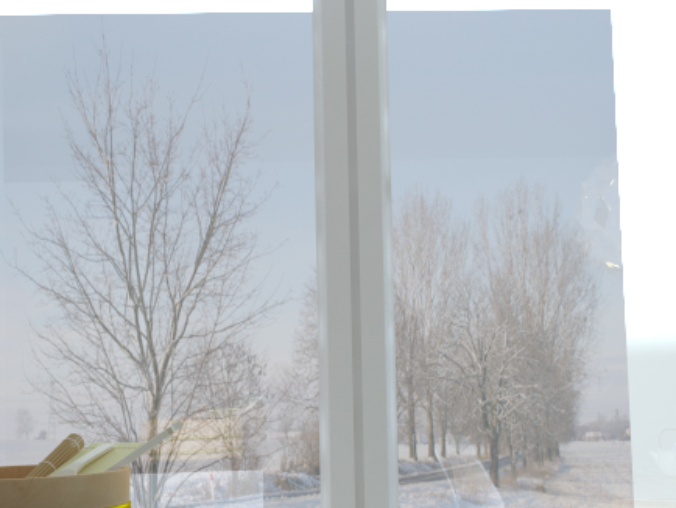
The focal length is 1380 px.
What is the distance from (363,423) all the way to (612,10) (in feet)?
4.45

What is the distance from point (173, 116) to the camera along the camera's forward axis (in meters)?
3.84

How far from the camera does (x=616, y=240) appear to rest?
3.81 meters

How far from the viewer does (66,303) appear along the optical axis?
3799mm

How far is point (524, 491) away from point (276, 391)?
0.73 m

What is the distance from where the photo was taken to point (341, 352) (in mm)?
3751

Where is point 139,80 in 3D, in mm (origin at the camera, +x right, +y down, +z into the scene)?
(-548, -482, 3849)

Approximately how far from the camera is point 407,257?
12.5ft

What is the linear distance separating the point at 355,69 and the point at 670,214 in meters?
0.97

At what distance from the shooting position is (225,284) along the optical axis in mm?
3801

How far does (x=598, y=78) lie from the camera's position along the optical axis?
385 cm

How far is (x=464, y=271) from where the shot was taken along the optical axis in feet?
12.5

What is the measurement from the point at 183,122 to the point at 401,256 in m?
0.71

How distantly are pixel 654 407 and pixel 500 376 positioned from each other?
44 centimetres

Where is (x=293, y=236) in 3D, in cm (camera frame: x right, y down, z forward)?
(-12, -5, 381)

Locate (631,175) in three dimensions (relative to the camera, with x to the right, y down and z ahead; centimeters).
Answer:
(83, -22, 382)

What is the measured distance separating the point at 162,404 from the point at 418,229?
837mm

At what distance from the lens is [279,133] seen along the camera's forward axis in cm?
384
